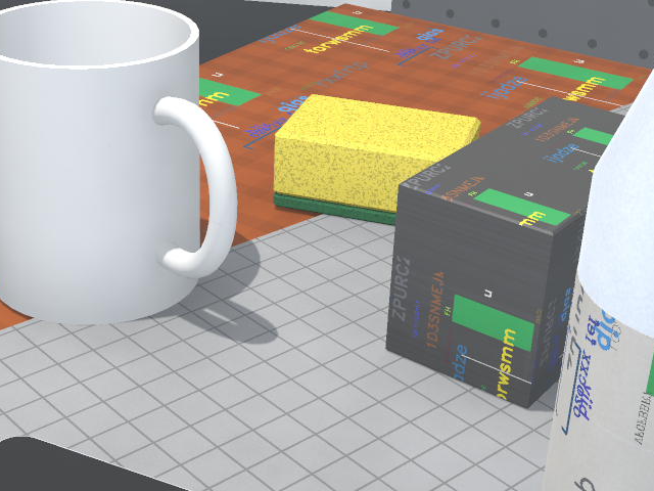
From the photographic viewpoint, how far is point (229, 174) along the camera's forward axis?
422mm

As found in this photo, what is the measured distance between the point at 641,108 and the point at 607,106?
18.40 inches

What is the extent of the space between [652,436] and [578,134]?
229 mm

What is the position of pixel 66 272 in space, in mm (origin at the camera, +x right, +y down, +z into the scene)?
(-98, 10, 450)

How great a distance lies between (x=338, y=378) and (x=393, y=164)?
132mm

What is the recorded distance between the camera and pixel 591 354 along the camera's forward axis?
0.266 metres

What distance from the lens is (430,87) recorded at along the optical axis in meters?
0.720

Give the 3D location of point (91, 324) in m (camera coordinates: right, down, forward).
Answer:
(-0.091, 0.031, 0.461)

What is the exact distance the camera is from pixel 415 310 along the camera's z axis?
43.8 cm

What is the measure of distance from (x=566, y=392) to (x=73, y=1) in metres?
0.291

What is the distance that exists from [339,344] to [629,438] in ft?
0.671

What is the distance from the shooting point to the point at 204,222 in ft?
1.796

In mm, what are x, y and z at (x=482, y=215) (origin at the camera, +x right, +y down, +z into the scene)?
(53, -10, 406)

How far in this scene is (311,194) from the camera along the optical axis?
21.76 inches

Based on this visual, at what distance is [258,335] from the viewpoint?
0.460 metres

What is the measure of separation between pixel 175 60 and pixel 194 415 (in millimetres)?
127

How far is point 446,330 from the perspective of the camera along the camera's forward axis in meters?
0.433

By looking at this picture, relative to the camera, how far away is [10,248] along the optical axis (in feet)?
1.494
